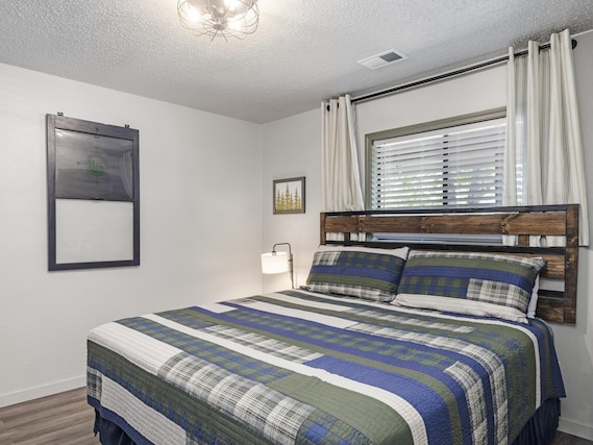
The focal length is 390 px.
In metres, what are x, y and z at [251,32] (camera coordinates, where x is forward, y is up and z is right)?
(2.34, 1.14, -0.27)

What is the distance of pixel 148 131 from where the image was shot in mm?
3564

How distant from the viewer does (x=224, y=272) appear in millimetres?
4143

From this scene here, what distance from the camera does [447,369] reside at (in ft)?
4.93

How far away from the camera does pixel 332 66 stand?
289cm

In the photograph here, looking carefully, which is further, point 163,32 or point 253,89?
point 253,89

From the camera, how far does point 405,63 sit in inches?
112

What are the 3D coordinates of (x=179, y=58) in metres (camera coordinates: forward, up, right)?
(2.70, 1.14, -0.81)

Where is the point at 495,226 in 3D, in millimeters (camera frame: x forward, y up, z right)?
(2698, -28, 1364)

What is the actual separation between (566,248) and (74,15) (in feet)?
10.3

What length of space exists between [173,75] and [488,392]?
288cm

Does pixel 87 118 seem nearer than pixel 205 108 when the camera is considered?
Yes

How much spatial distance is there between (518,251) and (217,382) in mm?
2157

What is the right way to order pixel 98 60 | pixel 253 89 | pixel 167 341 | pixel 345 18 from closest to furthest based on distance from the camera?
pixel 167 341
pixel 345 18
pixel 98 60
pixel 253 89

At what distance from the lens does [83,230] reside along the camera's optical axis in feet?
10.3

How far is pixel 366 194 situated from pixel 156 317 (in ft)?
6.94

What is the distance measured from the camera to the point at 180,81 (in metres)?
3.13

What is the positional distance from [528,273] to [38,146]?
11.5 feet

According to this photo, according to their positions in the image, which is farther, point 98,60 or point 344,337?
point 98,60

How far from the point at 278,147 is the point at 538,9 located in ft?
8.76

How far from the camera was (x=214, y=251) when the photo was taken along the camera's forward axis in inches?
160

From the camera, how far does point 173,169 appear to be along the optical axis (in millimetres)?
3737

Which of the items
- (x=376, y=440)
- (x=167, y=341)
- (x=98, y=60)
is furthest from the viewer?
(x=98, y=60)
